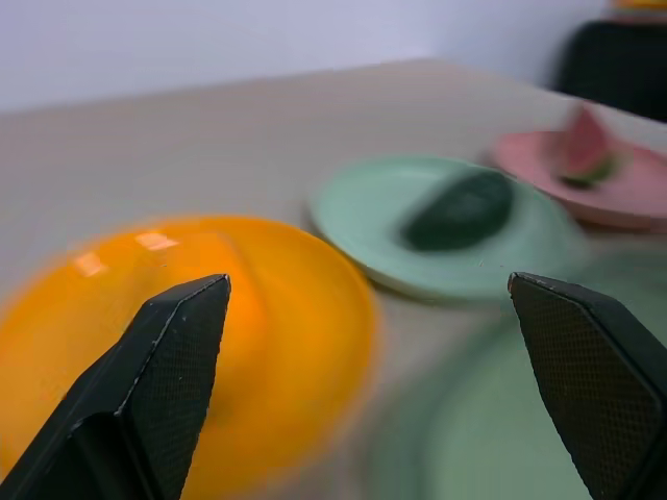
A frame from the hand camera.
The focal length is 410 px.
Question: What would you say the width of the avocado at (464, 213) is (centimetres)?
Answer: 5.0cm.

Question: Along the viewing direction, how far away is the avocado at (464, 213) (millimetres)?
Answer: 280mm.

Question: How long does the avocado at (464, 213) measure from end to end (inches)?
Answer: 3.2in.

